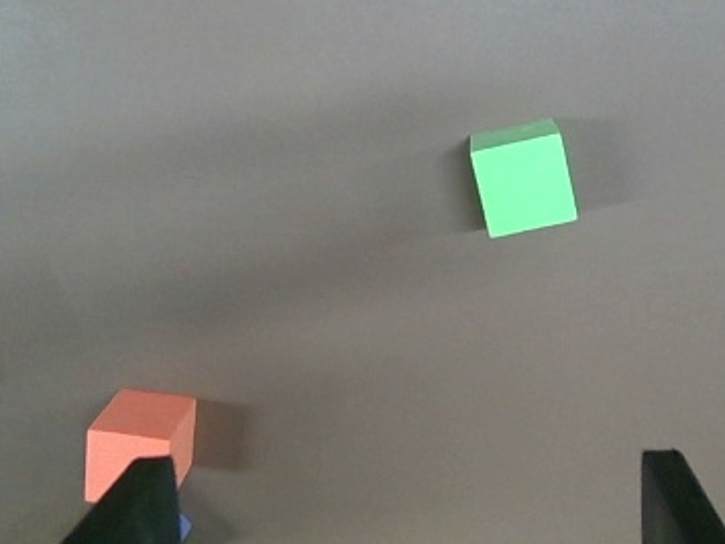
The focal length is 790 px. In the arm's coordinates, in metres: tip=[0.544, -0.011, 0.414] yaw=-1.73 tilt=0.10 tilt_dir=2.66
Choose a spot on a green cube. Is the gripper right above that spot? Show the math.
Green cube: at (524, 180)
Going straight down, the gripper lands at: (462, 137)
Error right in the image ≈ 0.042 m
Error up in the image ≈ -0.020 m
Image right, in the arm's axes = (cos(yaw), sin(yaw)) = (cos(-1.73), sin(-1.73)) = (-0.159, -0.987)
Image up, in the arm's axes = (-sin(yaw), cos(yaw)) = (0.987, -0.159)
Move = error right * image right + error up * image up = 0.042 * (-0.159, -0.987) + (-0.020) * (0.987, -0.159) = (-0.026, -0.038) m
Goal = tip + move = (0.544, -0.011) + (-0.026, -0.038) = (0.518, -0.049) m
Length of the move = sqrt((-0.026)^2 + (-0.038)^2) = 0.046 m
Lined up (within 0.02 m)? 0.046 >= 0.02, so no
